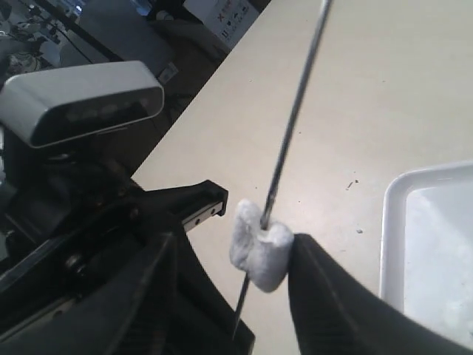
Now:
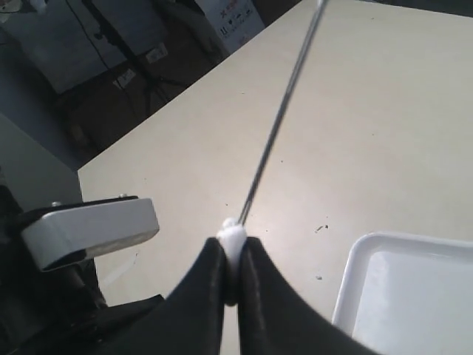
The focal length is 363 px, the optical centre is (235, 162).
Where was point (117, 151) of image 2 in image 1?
[148, 169]
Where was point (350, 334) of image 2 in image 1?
[402, 277]
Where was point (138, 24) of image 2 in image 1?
[145, 50]
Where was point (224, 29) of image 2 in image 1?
[225, 32]
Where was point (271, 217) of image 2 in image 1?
[301, 188]
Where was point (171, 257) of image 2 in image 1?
[214, 250]
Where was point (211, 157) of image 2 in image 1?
[233, 149]
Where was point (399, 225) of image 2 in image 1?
[430, 159]
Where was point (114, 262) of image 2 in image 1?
hidden
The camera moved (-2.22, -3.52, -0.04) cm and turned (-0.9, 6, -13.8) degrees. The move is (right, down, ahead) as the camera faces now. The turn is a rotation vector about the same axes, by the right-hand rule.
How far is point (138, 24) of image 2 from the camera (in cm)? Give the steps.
In image 1: (145, 50)
Lens distortion: small
With the camera's turn undone = (145, 50) rotated by (0.9, -6, 13.8) degrees = (135, 17)
Shift in y = 17 - 24 = -7 px, too small to triangulate
Depth ~ 198.9 cm
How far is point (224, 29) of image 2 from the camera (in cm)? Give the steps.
In image 1: (225, 32)
Lens distortion: small
With the camera's turn undone = (225, 32) rotated by (0.9, -6, 13.8) degrees = (219, 22)
Shift in y = 22 - 29 = -7 px, too small to triangulate
Depth ~ 172.2 cm
